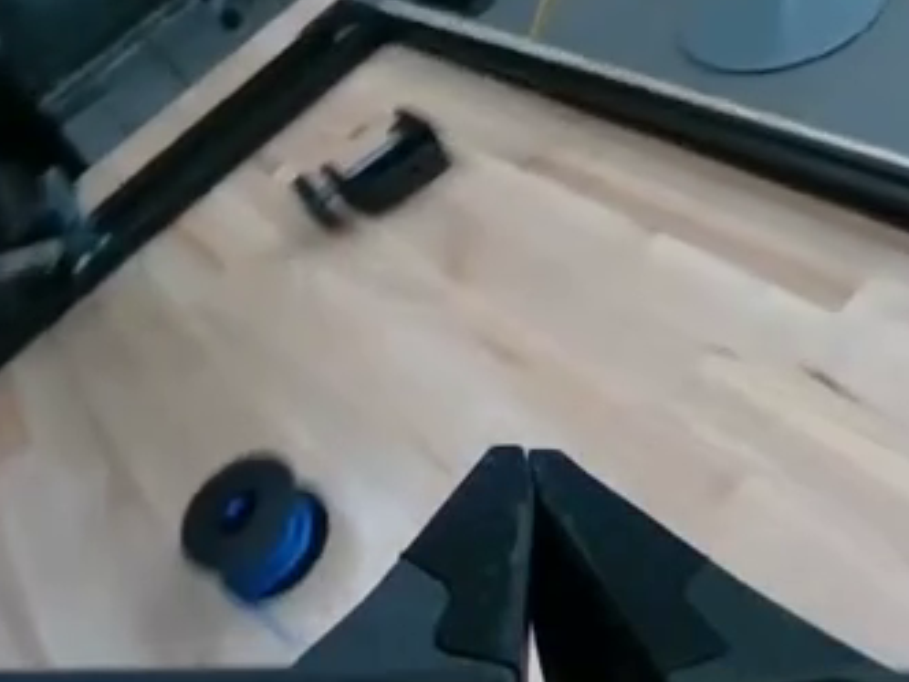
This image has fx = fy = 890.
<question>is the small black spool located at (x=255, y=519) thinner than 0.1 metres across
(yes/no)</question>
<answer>yes</answer>
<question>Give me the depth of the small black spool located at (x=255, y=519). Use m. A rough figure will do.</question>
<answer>Roughly 0.43 metres from the viewpoint.</answer>
